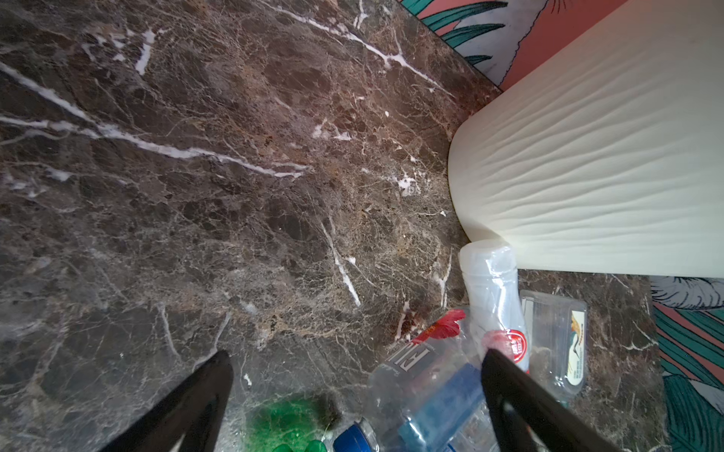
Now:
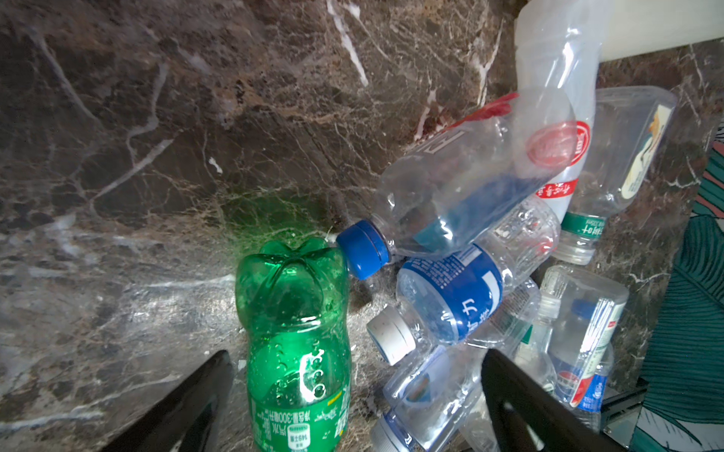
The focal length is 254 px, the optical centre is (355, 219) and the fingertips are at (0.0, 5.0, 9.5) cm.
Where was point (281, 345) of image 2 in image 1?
out of view
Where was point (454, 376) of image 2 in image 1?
out of view
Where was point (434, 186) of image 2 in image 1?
[408, 402]
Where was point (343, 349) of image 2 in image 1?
out of view
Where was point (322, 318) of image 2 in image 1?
out of view
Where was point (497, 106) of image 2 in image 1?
[450, 325]
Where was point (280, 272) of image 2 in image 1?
out of view
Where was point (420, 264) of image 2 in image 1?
out of view
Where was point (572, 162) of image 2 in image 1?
[517, 360]
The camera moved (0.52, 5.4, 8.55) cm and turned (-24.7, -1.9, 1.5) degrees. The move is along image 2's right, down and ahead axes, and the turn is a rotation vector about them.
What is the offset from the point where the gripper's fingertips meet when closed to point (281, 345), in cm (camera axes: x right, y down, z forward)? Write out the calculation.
In image 1: out of view, so can't triangulate
Depth by eye ~ 12.2 cm
Right of the camera ~ -3.6 cm
Down from the camera ~ 5.7 cm
From the fingertips = (right, down, depth) - fingertips = (-3.6, 5.7, 12.2) - (0.0, 5.0, 9.5) = (-3.6, 0.7, 2.7) cm
Between the fingers? no
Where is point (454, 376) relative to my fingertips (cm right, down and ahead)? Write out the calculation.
In image 1: out of view, so can't triangulate
Depth by eye ~ 20.3 cm
Right of the camera ~ 8.0 cm
Down from the camera ~ 11.8 cm
From the fingertips = (right, down, depth) - fingertips = (8.0, 11.8, 20.3) - (0.0, 5.0, 9.5) = (8.0, 6.8, 10.8) cm
Between the fingers? no
